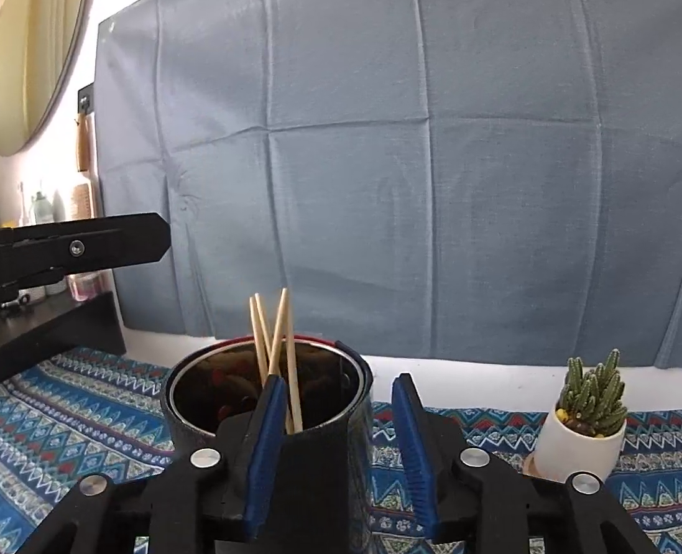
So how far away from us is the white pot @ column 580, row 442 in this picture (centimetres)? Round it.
23 centimetres
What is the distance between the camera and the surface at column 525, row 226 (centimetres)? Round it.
41 centimetres
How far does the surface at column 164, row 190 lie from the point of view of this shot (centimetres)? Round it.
55 centimetres
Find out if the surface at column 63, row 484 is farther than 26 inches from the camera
no
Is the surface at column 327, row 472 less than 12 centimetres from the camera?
no
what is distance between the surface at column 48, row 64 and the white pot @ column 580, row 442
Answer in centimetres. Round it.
106 centimetres
